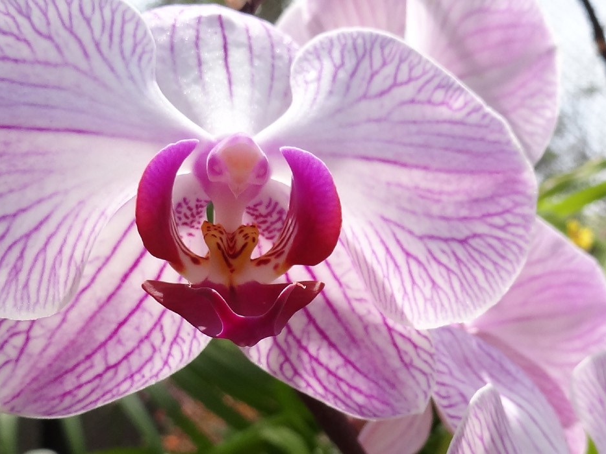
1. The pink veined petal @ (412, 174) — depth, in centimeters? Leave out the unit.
13.0
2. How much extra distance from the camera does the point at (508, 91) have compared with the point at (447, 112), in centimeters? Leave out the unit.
3.1
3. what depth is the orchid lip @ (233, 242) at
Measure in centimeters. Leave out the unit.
12.6
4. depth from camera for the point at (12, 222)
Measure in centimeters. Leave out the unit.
12.7
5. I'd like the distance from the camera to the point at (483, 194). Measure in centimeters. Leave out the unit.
12.6
